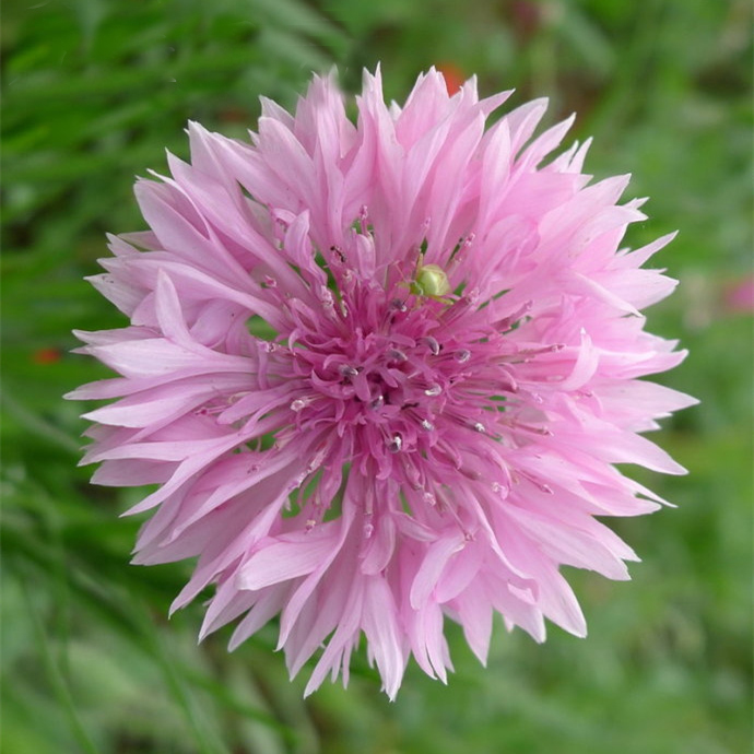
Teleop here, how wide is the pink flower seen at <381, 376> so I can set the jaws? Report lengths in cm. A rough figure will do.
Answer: 4 cm
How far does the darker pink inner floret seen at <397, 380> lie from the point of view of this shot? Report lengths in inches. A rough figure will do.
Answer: 4 in
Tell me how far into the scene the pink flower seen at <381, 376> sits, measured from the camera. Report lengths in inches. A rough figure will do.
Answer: 4 in
